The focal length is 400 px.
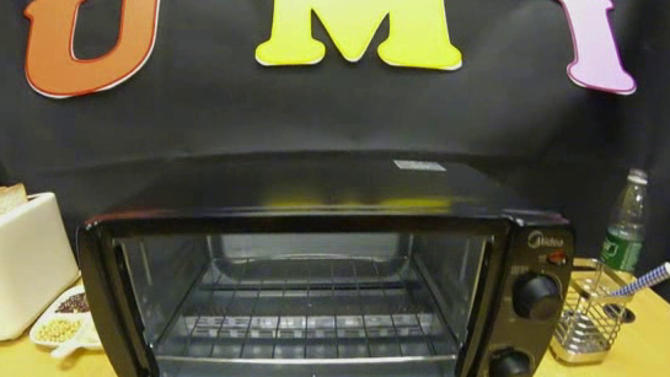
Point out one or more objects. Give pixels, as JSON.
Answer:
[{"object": "electric oven", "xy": [319, 300]}]

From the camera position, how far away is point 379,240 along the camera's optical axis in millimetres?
467

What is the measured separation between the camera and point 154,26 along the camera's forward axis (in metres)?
0.57

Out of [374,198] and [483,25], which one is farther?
[483,25]

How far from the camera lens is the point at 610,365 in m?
0.30

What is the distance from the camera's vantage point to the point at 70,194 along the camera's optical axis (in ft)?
1.91

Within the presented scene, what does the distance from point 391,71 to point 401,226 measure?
47.5cm

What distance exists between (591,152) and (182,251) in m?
0.70

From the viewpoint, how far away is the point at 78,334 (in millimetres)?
336

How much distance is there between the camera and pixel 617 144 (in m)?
0.62

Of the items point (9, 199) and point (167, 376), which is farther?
point (9, 199)

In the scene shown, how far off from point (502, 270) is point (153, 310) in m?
0.25

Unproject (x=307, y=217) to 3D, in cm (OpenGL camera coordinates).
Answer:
(-1.5, -1.9, -22.1)

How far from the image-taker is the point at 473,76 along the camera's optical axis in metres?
0.63

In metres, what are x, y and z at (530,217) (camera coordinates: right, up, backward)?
(0.124, -0.015, -0.229)

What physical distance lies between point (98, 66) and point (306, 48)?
0.35 m

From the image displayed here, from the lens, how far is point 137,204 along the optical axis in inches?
9.69
